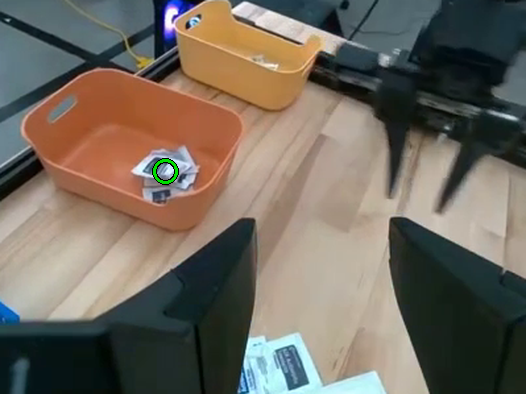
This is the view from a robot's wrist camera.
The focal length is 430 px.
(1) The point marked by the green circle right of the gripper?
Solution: no
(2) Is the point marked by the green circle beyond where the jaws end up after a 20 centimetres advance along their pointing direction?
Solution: yes
